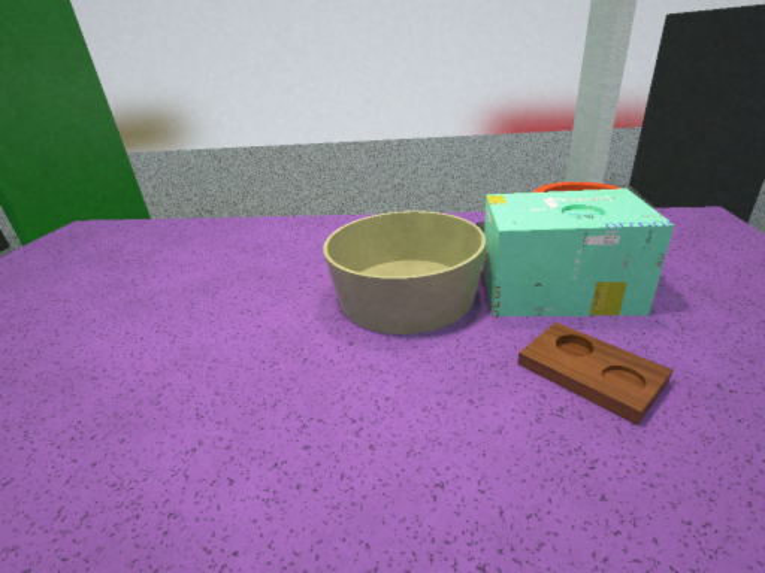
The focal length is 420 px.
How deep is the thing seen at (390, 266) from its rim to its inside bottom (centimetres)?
5 cm
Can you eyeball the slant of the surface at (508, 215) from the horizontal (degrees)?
0 deg
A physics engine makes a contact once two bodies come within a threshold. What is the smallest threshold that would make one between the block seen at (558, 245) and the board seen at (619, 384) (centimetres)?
2 cm
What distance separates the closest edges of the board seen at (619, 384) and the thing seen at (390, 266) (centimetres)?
6 cm
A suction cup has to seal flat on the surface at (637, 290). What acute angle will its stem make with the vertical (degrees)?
90 deg
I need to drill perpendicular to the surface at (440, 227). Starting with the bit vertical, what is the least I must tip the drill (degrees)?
84 deg
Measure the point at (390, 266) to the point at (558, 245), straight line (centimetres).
16 cm
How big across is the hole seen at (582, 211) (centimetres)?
3 cm
